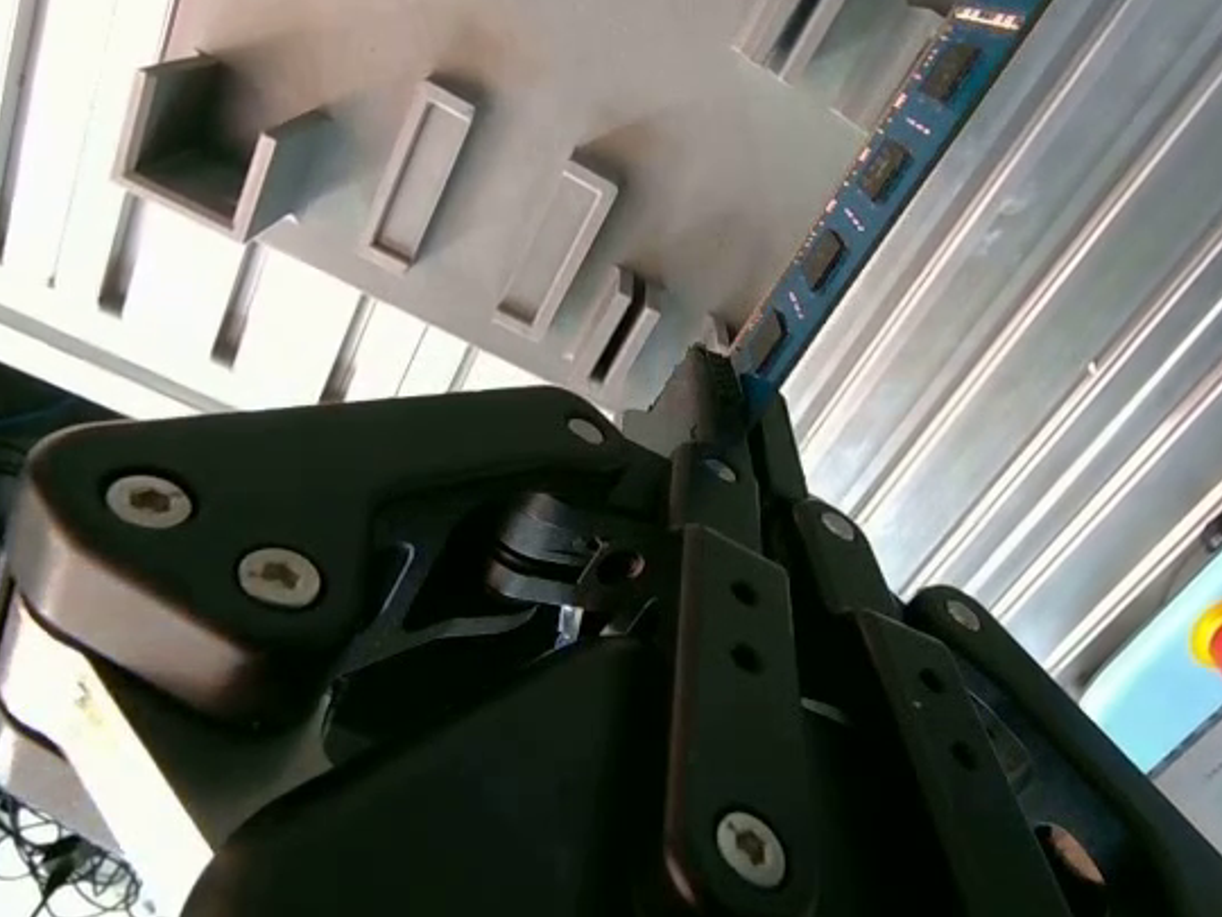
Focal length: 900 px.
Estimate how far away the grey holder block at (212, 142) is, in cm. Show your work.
Actual size ≈ 5.1 cm
Edge pixels: (129, 106), (307, 184)
Size in pixels = √((307 − 129)² + (184 − 106)²) = 194 px
Distance = focal length × actual size / size in pixels = 900 × 5.1 / 194 = 23.7 cm
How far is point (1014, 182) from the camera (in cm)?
28.8
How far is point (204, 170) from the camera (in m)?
0.266
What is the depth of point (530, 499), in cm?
10.9
